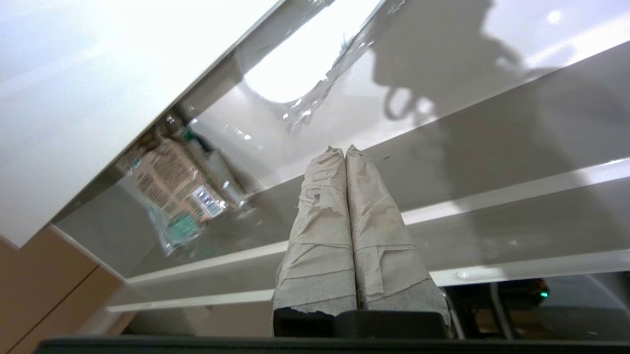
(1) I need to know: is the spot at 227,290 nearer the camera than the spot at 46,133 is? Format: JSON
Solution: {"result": false}
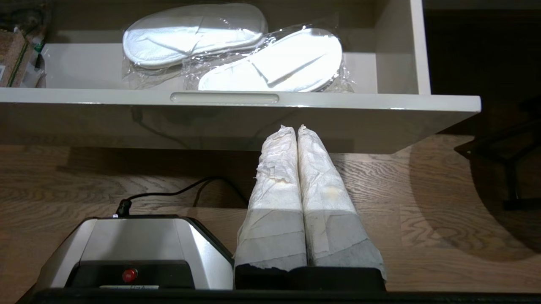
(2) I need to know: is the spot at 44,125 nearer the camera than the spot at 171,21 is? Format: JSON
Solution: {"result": true}
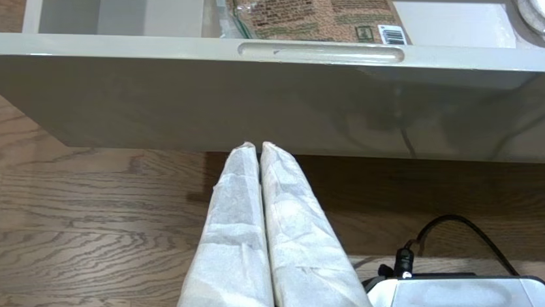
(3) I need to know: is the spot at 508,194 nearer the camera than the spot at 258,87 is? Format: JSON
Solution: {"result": false}
